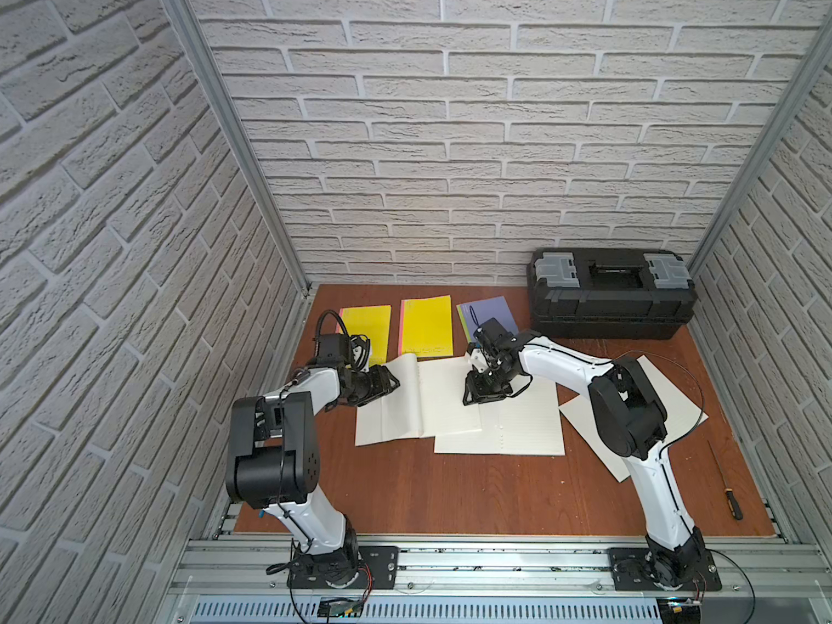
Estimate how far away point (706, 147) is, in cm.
93.5
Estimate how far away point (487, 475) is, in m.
0.876
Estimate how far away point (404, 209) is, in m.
1.067
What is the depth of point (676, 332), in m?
1.090
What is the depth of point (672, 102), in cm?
85.7
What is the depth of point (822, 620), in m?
0.712
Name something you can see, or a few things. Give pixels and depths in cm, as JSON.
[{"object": "black plastic toolbox", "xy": [575, 293], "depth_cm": 98.7}, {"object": "aluminium base rail", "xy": [429, 568], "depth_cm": 77.2}, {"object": "black screwdriver", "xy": [732, 501], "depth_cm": 83.1}, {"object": "white ventilation grille strip", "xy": [287, 611], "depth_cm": 71.3}]
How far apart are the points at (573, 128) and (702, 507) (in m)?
0.869
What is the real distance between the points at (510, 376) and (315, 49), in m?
0.759
